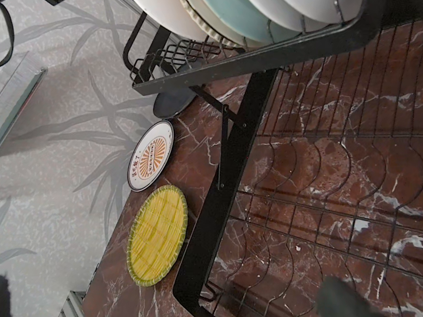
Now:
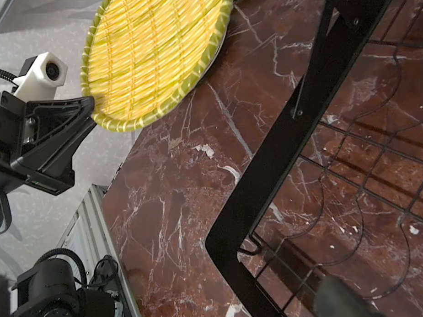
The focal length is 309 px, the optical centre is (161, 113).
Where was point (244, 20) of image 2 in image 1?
[186, 128]
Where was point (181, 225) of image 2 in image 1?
[156, 300]
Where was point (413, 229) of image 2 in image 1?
[297, 248]
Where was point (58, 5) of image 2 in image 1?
[40, 131]
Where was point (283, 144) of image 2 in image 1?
[216, 209]
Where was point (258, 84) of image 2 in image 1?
[200, 173]
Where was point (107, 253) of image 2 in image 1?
out of view
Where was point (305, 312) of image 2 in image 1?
out of view
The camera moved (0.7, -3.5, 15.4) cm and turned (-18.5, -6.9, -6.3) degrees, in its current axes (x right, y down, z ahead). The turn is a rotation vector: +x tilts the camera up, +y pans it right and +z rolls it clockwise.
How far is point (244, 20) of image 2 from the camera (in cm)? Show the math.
Same point in image 1: (186, 128)
Lens distortion: small, but non-square pixels can throw off triangulation
Depth ≈ 53.5 cm
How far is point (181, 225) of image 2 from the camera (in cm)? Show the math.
Same point in image 1: (156, 300)
Lens distortion: small, but non-square pixels can throw off triangulation
Depth ≈ 45.1 cm
